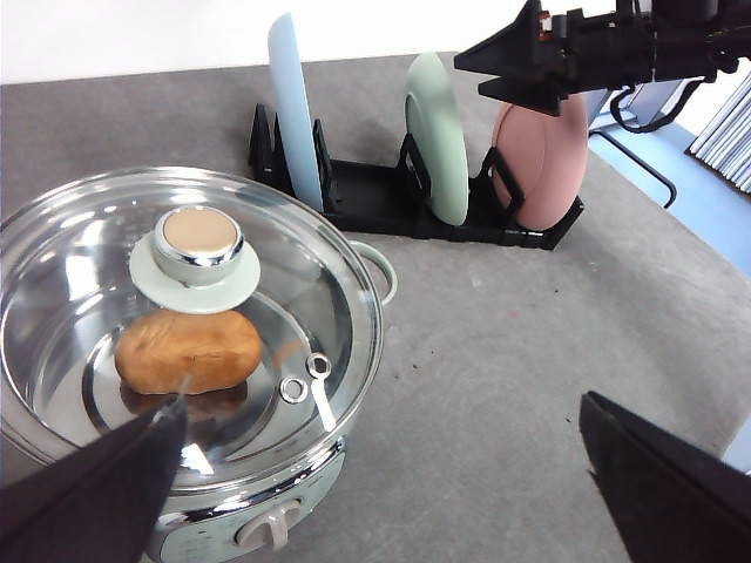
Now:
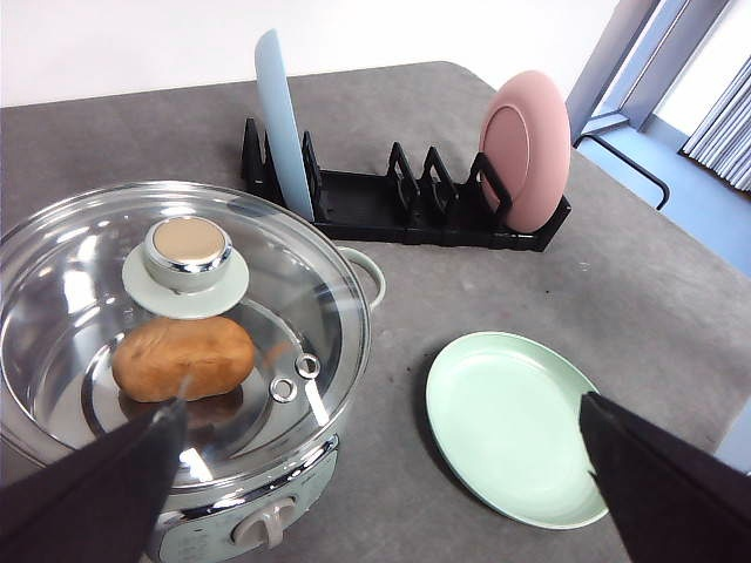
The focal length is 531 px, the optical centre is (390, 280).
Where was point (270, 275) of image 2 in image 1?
[280, 268]
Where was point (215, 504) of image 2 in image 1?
[219, 507]
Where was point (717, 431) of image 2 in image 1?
[723, 439]
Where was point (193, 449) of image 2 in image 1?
[195, 445]
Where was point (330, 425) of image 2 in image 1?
[340, 428]
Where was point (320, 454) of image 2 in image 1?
[328, 457]
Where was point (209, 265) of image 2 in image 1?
[220, 259]
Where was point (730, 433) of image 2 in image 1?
[735, 442]
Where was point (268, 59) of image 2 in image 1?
[282, 42]
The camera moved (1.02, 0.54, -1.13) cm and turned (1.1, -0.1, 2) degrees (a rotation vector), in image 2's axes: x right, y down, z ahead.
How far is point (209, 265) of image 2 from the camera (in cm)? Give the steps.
In image 1: (220, 259)
Lens distortion: small
Corrected for the turn = (220, 259) rotated by (-1.1, 0.1, -2) degrees = (221, 275)
Disparity in x = 221 - 209 = 12 px
Pixels from centre = 221 - 390 = -169 px
Depth = (focal length * move right - pixels from centre * move ahead) / disparity = (531 * 1.02 - (-169) * (-1.13)) / 12 = (541.62 - 190.97) / 12 = 350.65 / 12 = 29.2 cm
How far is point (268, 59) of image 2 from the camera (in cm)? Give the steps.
In image 1: (282, 42)
Lens distortion: small
Corrected for the turn = (282, 42) rotated by (-1.1, 0.1, -2) degrees = (276, 58)
Disparity in x = 276 - 268 = 8 px, too small to triangulate
Estimated depth: about 50.1 cm
